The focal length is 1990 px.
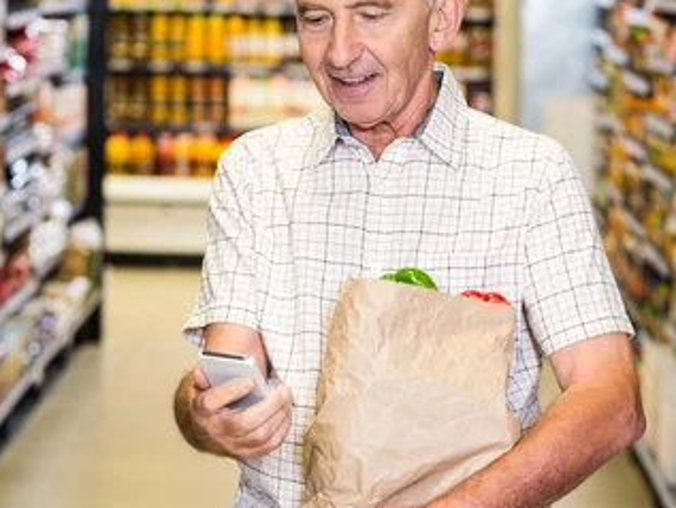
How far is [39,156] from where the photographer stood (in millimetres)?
9287

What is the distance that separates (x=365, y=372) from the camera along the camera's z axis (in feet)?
7.29

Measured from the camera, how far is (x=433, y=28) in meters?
2.43

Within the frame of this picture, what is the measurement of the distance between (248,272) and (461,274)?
27 centimetres

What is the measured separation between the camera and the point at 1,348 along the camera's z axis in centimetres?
792

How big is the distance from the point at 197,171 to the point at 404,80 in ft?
35.6

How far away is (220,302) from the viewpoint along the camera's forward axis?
8.05ft

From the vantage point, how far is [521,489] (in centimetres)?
221

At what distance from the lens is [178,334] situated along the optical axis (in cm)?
1068

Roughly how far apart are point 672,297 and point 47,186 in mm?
3094

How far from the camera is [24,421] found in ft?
28.1

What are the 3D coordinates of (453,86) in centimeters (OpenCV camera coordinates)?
(15, -22, 258)

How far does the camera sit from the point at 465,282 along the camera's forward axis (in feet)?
7.99

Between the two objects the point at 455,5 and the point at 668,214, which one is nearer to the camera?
the point at 455,5

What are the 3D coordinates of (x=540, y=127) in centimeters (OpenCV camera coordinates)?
(126, -79, 1233)

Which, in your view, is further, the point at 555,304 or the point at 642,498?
the point at 642,498

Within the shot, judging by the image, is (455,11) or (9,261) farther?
(9,261)

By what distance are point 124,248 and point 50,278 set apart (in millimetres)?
3116

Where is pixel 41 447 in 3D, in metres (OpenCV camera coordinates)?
(-1.21, 0.79, 8.12)

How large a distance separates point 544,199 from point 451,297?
0.82 feet

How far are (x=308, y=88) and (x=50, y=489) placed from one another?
238 inches
